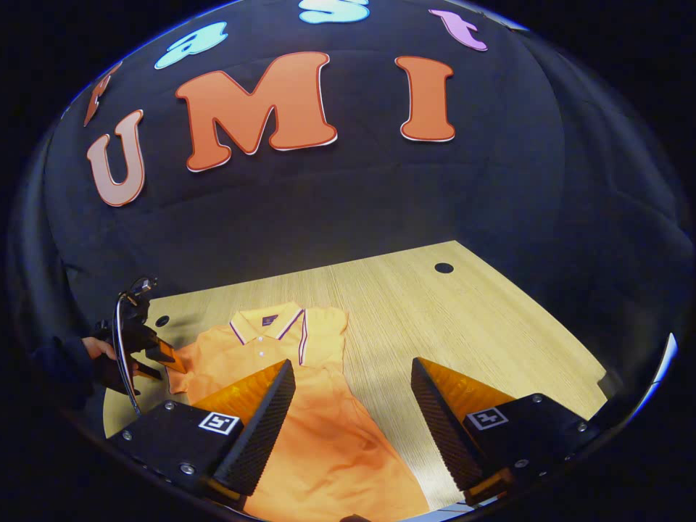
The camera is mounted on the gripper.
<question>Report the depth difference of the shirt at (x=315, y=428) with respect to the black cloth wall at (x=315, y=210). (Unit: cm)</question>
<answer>about -31.1 cm</answer>
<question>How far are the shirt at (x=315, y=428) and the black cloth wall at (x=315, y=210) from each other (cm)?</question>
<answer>about 51.6 cm</answer>
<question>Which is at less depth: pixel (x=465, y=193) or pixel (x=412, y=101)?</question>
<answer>pixel (x=412, y=101)</answer>
